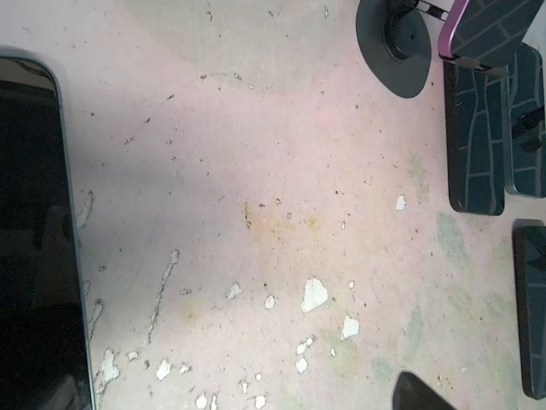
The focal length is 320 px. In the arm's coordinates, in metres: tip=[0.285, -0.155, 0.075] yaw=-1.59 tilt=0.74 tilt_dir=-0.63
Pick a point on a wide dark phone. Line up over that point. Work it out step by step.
Wide dark phone: at (536, 240)
Going straight down, the gripper lands at: (162, 334)
Error right in the picture ≈ 0.356 m
Error up in the picture ≈ 0.042 m
Picture right, in the arm's axes = (cos(yaw), sin(yaw)) = (cos(-1.59), sin(-1.59)) = (-0.019, -1.000)
Picture up, in the arm's axes = (-sin(yaw), cos(yaw)) = (1.000, -0.019)
Move = error right * picture right + error up * picture up = 0.356 * (-0.019, -1.000) + 0.042 * (1.000, -0.019) = (0.035, -0.357) m
Target = tip + move = (0.285, -0.155) + (0.035, -0.357) = (0.320, -0.512) m
Distance to move = sqrt(0.035^2 + (-0.357)^2) = 0.359 m
Lined up before moving (within 0.02 m)? 0.359 >= 0.02, so no
